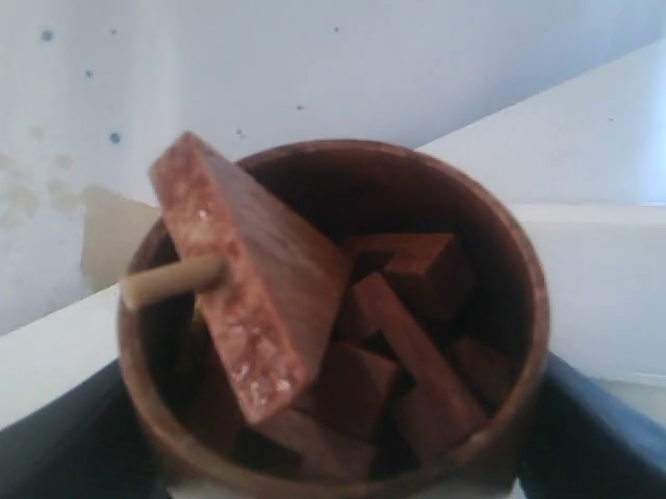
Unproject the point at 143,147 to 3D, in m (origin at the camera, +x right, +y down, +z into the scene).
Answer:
(-0.190, -0.080, 0.520)

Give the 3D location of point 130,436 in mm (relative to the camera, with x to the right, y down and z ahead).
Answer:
(-32, 34, 83)

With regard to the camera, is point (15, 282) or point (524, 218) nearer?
point (524, 218)

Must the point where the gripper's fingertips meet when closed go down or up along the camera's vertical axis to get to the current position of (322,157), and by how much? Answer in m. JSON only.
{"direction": "up", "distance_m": 0.046}

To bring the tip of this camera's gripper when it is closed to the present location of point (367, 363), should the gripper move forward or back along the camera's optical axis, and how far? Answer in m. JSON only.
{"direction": "back", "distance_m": 0.038}

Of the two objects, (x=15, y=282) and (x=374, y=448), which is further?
(x=15, y=282)

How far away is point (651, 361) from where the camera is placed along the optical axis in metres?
0.34

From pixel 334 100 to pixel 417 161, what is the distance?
48.8cm

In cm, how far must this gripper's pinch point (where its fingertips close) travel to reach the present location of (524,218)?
38.6

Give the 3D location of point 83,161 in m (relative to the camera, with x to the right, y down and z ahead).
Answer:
(-0.243, -0.064, 0.506)

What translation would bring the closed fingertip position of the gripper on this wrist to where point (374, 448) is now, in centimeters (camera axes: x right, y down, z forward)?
(0.4, -0.1, -4.7)

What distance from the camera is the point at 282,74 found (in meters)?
0.53

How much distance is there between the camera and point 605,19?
644 millimetres

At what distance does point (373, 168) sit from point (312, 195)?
15 millimetres

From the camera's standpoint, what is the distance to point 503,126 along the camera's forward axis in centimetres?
59.4

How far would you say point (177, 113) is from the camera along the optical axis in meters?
0.52

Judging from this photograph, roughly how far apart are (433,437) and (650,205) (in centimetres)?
43.5

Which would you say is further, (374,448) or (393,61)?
(393,61)

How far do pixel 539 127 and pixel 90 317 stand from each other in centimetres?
52.7

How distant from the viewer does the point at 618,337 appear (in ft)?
1.17

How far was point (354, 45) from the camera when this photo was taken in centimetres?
54.5

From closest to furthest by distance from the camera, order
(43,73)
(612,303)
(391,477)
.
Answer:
1. (391,477)
2. (612,303)
3. (43,73)

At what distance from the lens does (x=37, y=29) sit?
0.43 meters

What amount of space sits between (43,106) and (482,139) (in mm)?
447

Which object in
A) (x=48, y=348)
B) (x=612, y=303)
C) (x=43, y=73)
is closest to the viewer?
(x=612, y=303)

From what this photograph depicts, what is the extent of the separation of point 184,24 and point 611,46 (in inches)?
21.06

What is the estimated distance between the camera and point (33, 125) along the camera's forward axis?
1.547 ft
